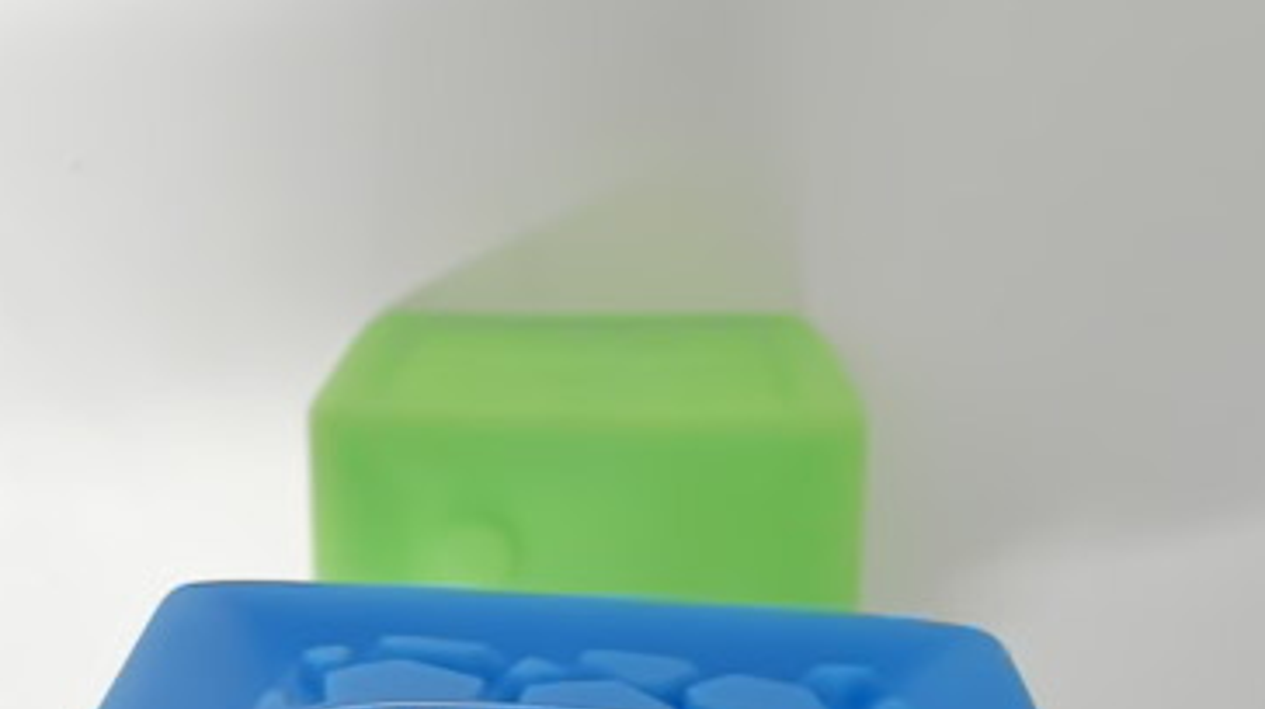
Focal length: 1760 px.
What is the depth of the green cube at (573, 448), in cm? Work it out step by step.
Actual size ≈ 5.3 cm
Edges: (313, 435), (861, 464)
Size in pixels = √((861 - 313)² + (464 - 435)²) = 549 px
Depth = focal length · actual size / size in pixels = 1760 · 5.3 / 549 = 17.0 cm
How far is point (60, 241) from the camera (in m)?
0.216
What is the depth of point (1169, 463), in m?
0.222
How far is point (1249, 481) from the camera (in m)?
0.223
